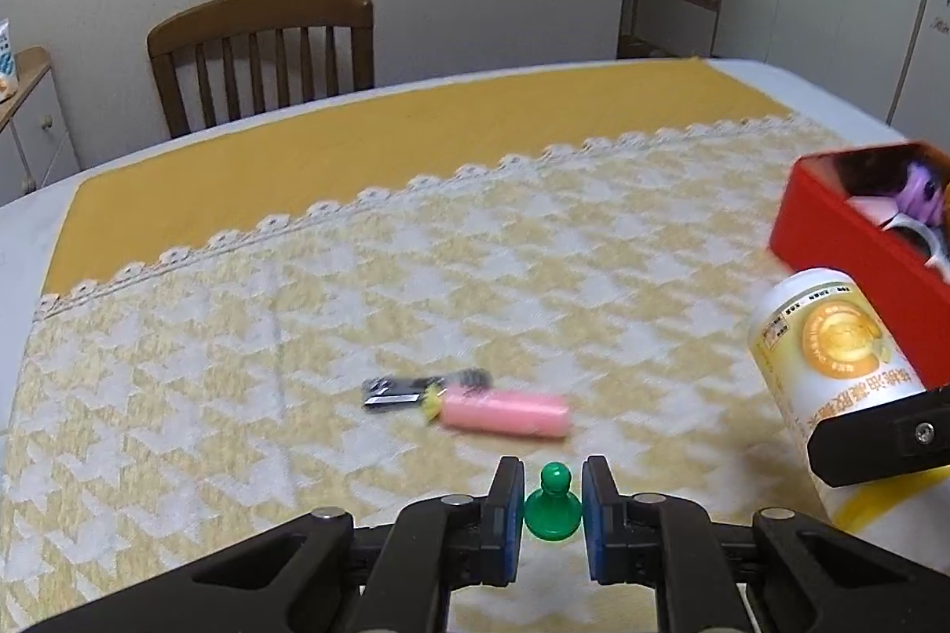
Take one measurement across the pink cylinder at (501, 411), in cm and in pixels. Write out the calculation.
Actual span ~ 5.4 cm
Endpoints: (440, 405), (569, 419)
Span in the image = sqrt((569 - 440)**2 + (419 - 405)**2) = 130 px
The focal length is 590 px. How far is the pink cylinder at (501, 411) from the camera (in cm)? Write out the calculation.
Depth = focal length * actual span / span in the image = 590 * 5.4 / 130 = 24.5 cm
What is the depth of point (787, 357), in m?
0.172
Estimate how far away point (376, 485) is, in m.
0.224
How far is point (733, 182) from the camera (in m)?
0.421
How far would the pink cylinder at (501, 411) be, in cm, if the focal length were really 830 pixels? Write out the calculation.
Depth = focal length * actual span / span in the image = 830 * 5.4 / 130 = 34.5 cm
